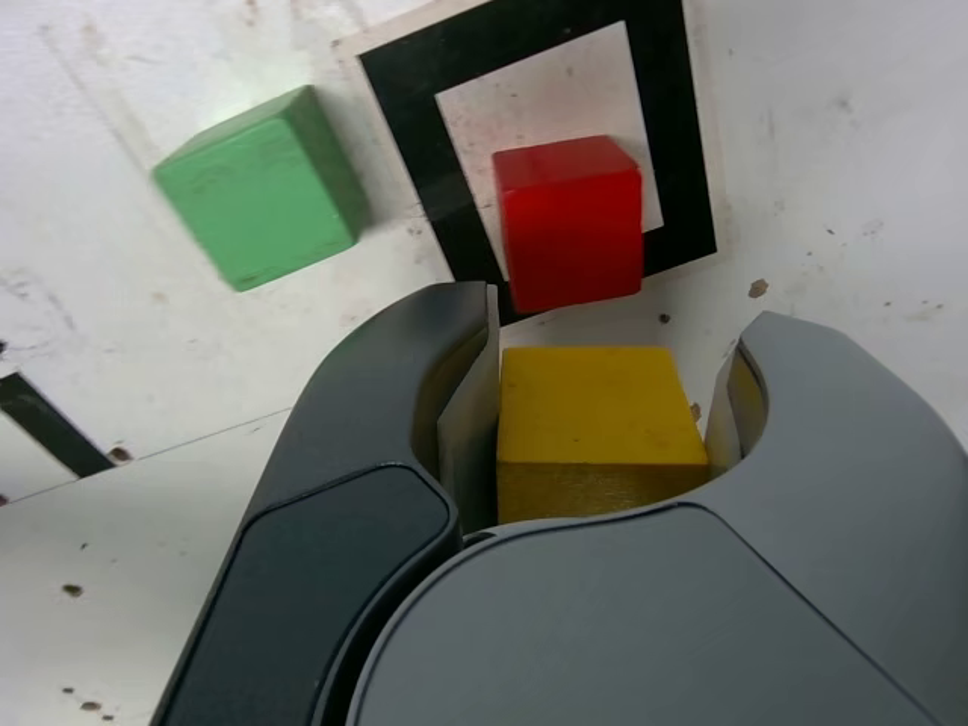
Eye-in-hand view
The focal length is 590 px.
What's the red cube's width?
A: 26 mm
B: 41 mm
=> B: 41 mm
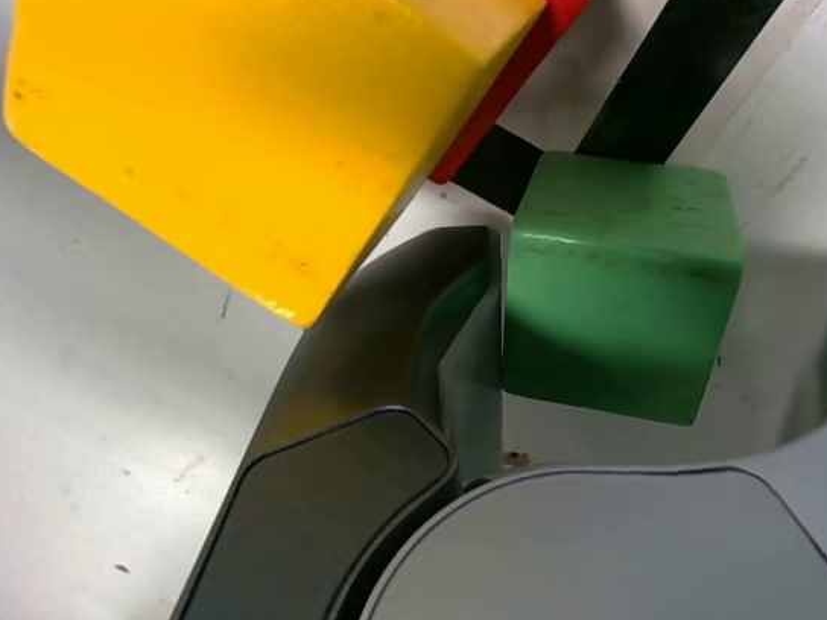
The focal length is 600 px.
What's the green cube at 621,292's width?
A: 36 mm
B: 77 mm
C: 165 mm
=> A: 36 mm
